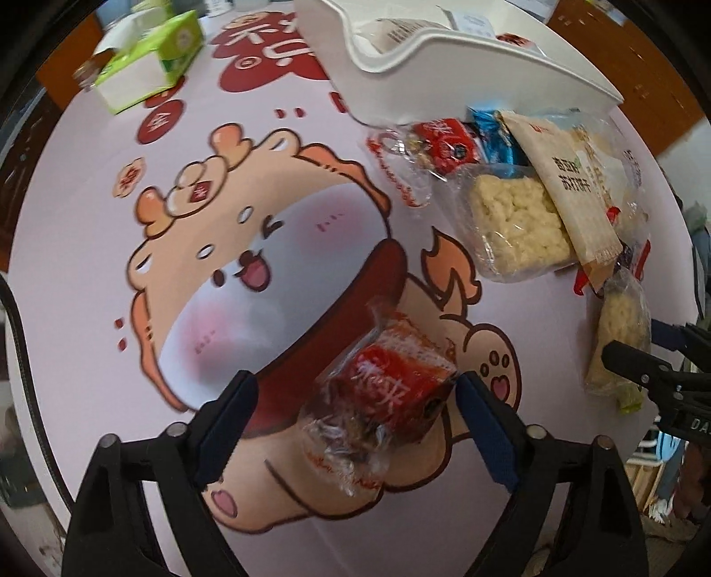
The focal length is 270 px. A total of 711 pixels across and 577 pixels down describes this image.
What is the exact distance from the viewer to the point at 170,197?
14.7cm

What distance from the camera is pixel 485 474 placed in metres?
0.125

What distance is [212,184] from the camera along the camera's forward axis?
150 millimetres

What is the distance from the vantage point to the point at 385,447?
0.100 meters

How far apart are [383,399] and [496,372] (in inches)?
3.09

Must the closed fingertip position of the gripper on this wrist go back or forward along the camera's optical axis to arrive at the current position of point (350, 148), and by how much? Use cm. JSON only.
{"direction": "forward", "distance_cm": 3.0}

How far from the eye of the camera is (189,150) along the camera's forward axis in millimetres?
156

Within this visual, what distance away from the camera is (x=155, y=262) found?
138 mm

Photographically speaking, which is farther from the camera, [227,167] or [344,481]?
[227,167]

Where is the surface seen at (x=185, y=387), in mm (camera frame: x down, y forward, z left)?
(48, 126, 93)

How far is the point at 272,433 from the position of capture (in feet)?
0.408

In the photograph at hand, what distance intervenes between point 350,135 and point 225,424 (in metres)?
0.181

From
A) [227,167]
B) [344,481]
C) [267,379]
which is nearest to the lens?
[344,481]

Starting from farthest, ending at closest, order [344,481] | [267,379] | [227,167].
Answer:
[227,167] > [267,379] > [344,481]

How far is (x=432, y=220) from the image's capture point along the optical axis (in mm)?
153

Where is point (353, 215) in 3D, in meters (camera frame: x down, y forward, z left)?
(-0.048, 0.150, 0.000)

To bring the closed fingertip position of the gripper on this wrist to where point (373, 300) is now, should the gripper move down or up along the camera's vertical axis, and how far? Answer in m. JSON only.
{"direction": "up", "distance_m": 0.035}

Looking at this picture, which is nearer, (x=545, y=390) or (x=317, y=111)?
(x=545, y=390)

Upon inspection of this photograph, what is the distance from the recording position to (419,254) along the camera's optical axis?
14.8cm

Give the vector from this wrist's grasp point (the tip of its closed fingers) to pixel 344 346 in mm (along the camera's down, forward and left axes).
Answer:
(-12, 5, 4)

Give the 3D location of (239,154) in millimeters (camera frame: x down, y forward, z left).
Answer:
(-100, 156, 78)

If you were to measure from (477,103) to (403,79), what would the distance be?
0.070 metres

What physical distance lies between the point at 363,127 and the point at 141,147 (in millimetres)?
194

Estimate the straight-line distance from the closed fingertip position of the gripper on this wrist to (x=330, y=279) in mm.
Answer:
49

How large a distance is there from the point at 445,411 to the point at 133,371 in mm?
185

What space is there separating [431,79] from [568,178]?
0.344 ft

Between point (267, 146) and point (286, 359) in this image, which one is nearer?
point (286, 359)
